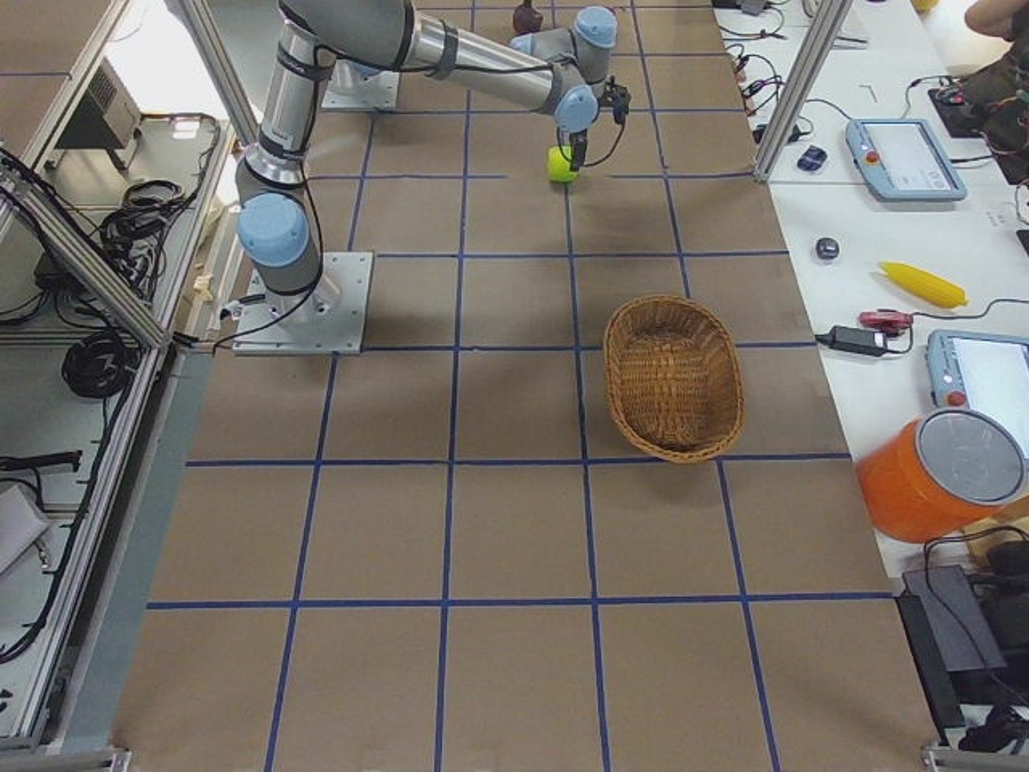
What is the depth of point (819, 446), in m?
1.069
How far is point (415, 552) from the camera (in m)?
0.983
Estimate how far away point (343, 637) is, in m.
0.922
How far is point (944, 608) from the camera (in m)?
0.924
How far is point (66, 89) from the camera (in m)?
1.568
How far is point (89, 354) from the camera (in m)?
1.937
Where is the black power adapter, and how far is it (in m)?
(851, 338), 1.258 m
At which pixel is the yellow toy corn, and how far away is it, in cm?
(936, 291), 129.7 cm
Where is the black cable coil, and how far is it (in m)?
(100, 365), 1.950 m
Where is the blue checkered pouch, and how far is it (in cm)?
(812, 158), 152.6 cm
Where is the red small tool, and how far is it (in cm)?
(886, 320), 127.1 cm
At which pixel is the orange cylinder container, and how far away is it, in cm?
(942, 472), 91.1 cm
